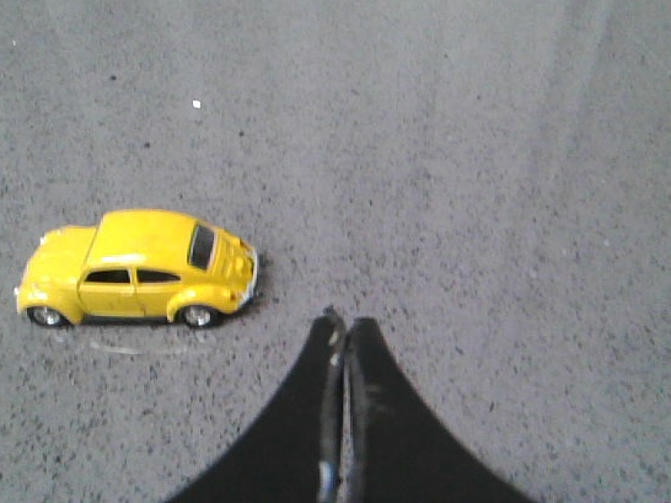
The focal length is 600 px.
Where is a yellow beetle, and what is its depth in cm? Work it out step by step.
Location: (159, 263)
Edges: (27, 268), (258, 268)
Size in pixels = 258 − 27 = 231 px
Actual size ≈ 10.5 cm
Distance from the camera = focal length × actual size ÷ size in pixels = 600 × 10.5 ÷ 231 = 27.3 cm
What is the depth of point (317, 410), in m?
0.080
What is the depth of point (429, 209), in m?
0.344
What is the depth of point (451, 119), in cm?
41.2
